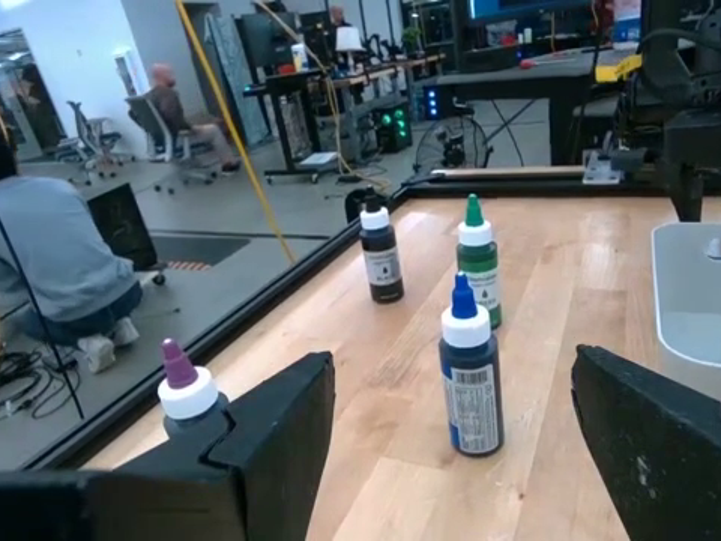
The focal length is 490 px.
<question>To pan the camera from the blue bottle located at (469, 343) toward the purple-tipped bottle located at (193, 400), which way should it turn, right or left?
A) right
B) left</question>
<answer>B</answer>
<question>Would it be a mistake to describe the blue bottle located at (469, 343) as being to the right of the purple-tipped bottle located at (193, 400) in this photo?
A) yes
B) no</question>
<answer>B</answer>
